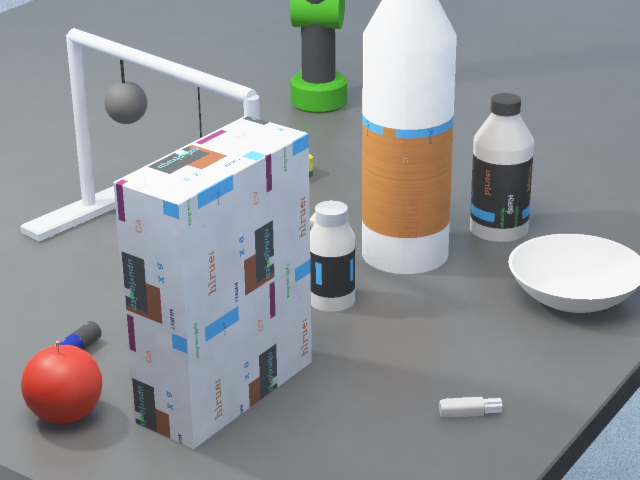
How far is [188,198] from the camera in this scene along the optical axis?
41.27 inches

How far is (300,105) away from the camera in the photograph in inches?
69.55

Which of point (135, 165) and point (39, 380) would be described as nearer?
point (39, 380)

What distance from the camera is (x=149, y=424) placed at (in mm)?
1165

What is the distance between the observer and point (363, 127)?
1.36m

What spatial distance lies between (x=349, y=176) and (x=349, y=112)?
0.19 metres

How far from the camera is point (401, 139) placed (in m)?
1.33

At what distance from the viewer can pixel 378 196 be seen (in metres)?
1.37

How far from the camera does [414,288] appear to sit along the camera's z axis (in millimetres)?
1373

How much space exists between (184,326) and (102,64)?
0.91m

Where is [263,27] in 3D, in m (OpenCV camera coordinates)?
(-0.082, -0.309, 2.056)

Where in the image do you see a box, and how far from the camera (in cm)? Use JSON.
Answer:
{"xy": [215, 276], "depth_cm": 110.2}

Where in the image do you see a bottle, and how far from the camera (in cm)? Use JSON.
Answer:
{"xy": [502, 173], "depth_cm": 142.2}

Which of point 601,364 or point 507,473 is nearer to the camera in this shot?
point 507,473

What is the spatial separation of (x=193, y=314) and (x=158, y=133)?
0.66 m

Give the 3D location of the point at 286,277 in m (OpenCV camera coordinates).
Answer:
(-0.028, 0.031, 1.185)

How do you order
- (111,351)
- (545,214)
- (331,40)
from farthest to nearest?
(331,40) → (545,214) → (111,351)

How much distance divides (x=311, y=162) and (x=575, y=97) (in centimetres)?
40.9

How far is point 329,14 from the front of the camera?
1.71 m
